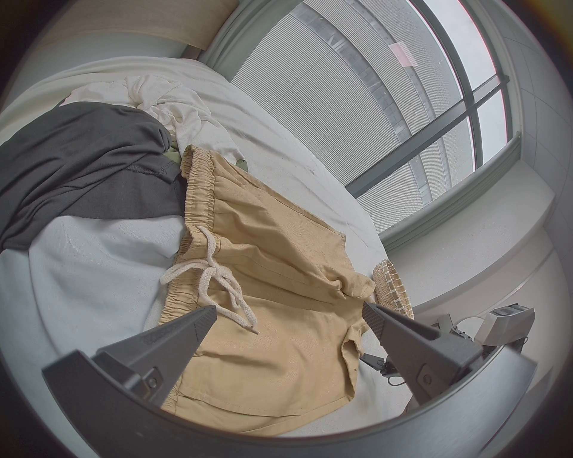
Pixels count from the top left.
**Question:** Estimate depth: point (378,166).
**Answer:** Approximately 1219 mm

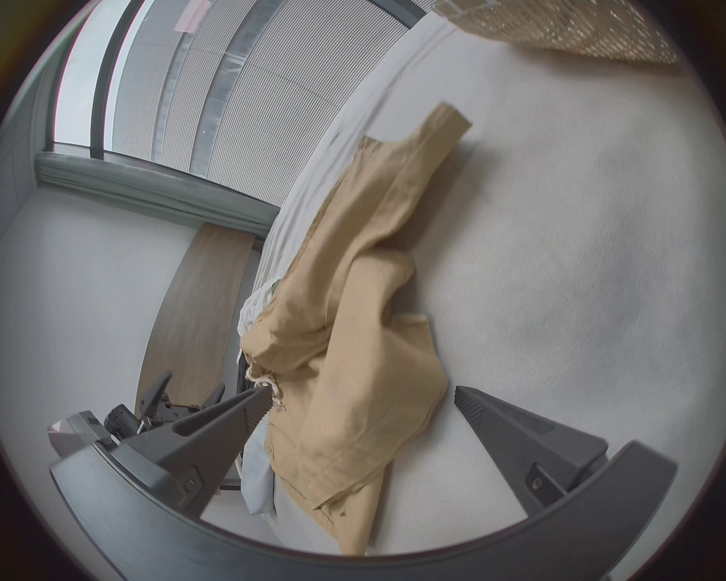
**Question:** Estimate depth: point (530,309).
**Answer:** Approximately 67 mm

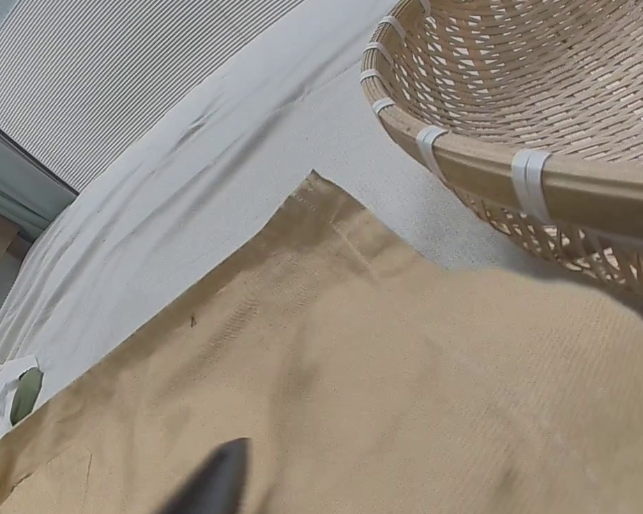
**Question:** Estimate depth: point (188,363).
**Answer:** Approximately 215 mm

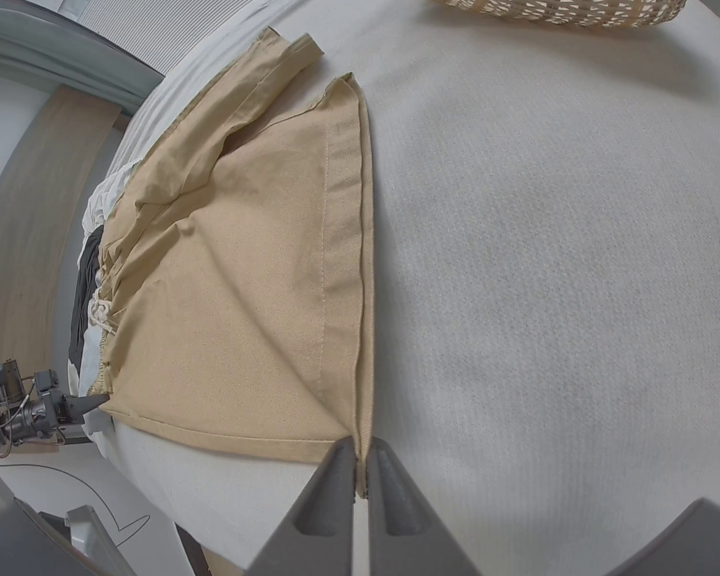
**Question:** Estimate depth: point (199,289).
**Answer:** Approximately 173 mm

